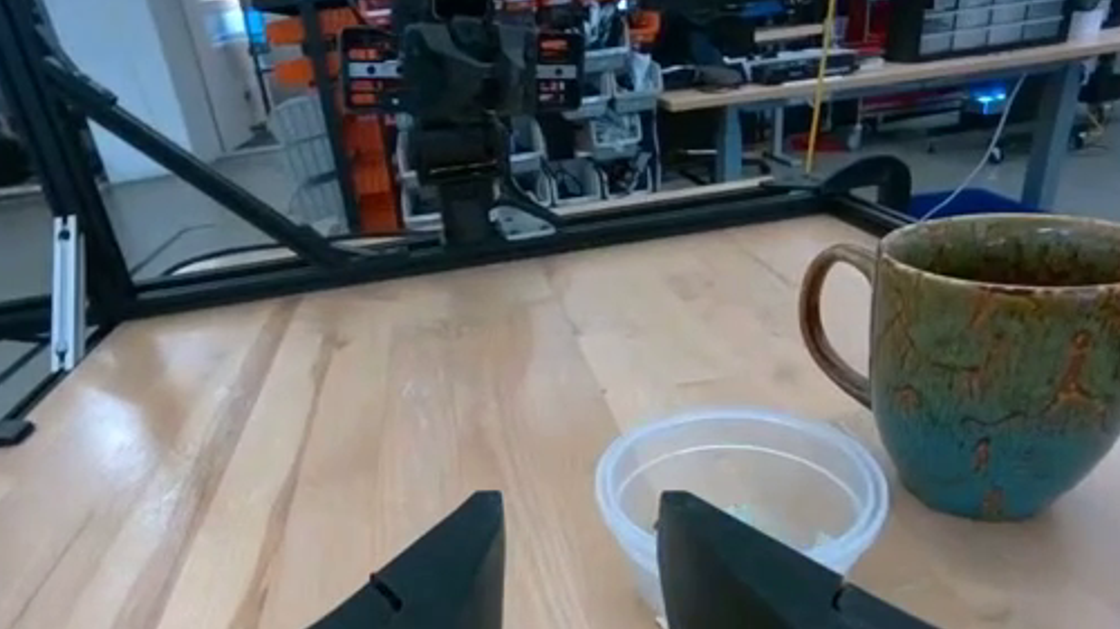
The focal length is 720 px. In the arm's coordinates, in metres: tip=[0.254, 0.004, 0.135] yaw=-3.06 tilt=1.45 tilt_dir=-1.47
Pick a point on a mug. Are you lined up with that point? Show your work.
Mug: at (1024, 301)
Spot straight below the gripper: below the image
Gap right in the image ~ 0.161 m
Gap up in the image ~ 0.145 m
Image right, in the arm's axes = (cos(yaw), sin(yaw)) = (cos(-3.06), sin(-3.06)) = (-0.997, -0.082)
Image up, in the arm's axes = (-sin(yaw), cos(yaw)) = (0.082, -0.997)
Move = gap right * image right + gap up * image up = 0.161 * (-0.997, -0.082) + 0.145 * (0.082, -0.997) = (-0.149, -0.158) m
Goal = tip + move = (0.254, 0.004) + (-0.149, -0.158) = (0.105, -0.154) m
Distance to move = sqrt((-0.149)**2 + (-0.158)**2) = 0.217 m
Lined up (within 0.02 m)? 0.217 >= 0.02, so no
